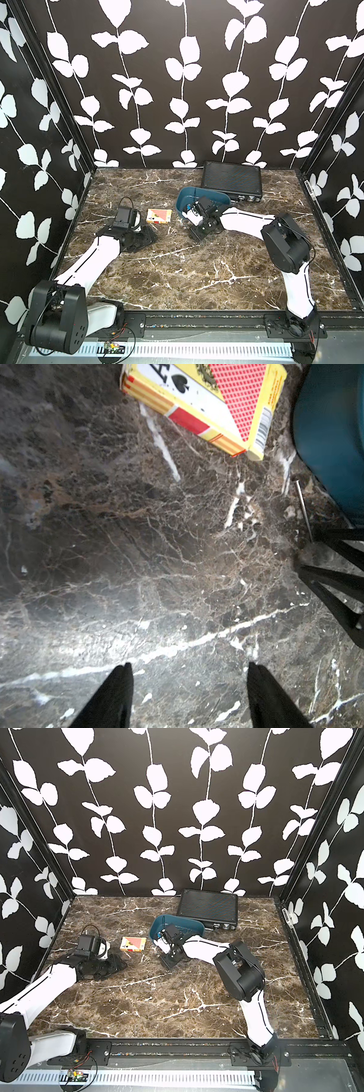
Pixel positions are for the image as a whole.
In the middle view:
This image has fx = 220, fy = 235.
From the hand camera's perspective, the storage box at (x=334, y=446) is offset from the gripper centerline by 79 mm up.
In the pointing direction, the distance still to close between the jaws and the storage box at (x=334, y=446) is 133 mm.
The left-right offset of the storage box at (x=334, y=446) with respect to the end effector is 116 mm right.
